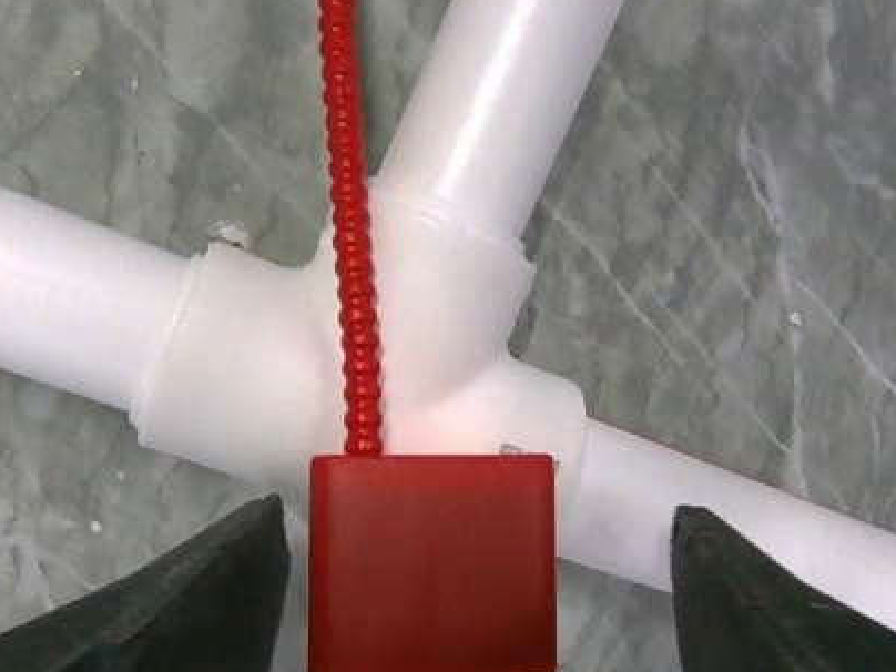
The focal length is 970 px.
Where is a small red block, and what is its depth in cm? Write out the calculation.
Location: (431, 524)
Opposite edges: (311, 571), (555, 571)
Size in pixels = 555 - 311 = 244 px
Real size ≈ 3.2 cm
Depth = focal length * real size / size in pixels = 970 * 3.2 / 244 = 12.7 cm
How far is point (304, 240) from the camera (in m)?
0.168
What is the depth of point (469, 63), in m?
0.144
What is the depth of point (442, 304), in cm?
14.4
